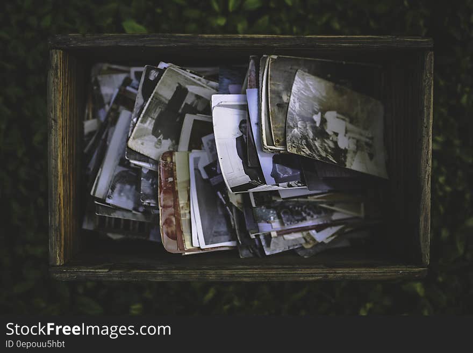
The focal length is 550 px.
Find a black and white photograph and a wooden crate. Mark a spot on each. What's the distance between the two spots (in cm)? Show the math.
Black and white photograph: at (316, 68), depth ≈ 59.9 cm
Wooden crate: at (203, 50), depth ≈ 58.0 cm
Difference across the image ≈ 12.2 cm
Depth difference = 59.9 - 58.0 = 1.9 cm
Distance = sqrt(difference across the image^2 + depth difference^2) = sqrt(12.2^2 + 1.9^2) = 12.3 cm
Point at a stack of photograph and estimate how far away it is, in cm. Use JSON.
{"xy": [237, 154], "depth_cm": 57.3}
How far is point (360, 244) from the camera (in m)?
0.639
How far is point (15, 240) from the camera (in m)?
0.711
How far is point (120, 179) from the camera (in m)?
0.621
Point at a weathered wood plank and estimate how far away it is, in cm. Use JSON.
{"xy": [243, 42], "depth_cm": 56.0}
